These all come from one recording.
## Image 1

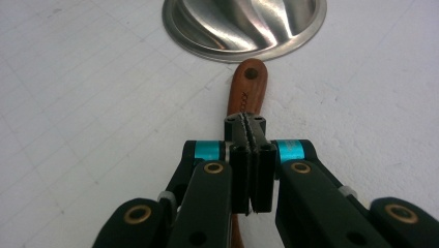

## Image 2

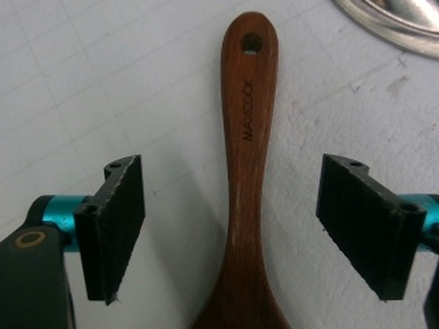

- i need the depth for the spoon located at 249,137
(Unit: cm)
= 11.3
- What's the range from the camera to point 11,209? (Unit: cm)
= 13.0
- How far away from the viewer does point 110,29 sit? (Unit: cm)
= 14.0
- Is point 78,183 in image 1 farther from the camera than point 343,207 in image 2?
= yep
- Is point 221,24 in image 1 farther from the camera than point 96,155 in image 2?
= yep
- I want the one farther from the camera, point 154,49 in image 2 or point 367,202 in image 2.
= point 154,49 in image 2
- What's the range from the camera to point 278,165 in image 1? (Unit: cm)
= 7.7
